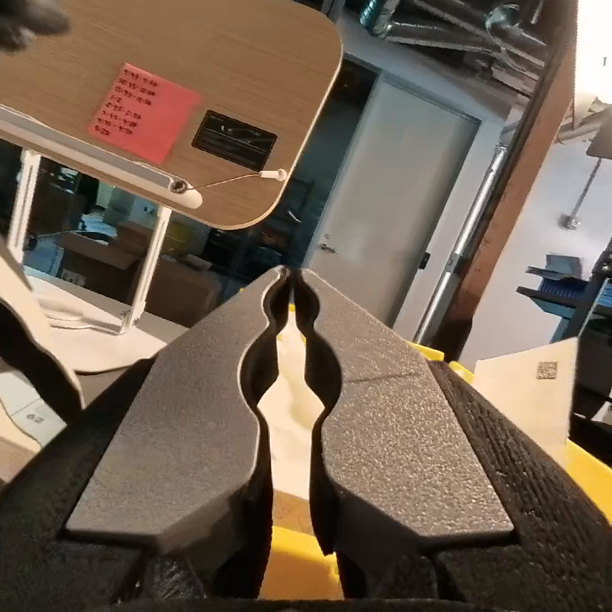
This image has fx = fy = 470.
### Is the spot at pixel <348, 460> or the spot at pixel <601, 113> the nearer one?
For the spot at pixel <348, 460> versus the spot at pixel <601, 113>, closer to the camera is the spot at pixel <348, 460>.

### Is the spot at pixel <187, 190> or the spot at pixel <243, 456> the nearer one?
For the spot at pixel <187, 190> versus the spot at pixel <243, 456>, closer to the camera is the spot at pixel <243, 456>.

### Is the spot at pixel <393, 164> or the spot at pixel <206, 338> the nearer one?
For the spot at pixel <393, 164> versus the spot at pixel <206, 338>, closer to the camera is the spot at pixel <206, 338>.

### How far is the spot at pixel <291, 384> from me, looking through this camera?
The range from the camera to the spot at pixel <291, 384> is 0.29 m.

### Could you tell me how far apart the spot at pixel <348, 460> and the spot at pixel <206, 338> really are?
The estimated distance from the spot at pixel <206, 338> to the spot at pixel <348, 460> is 0.04 m.

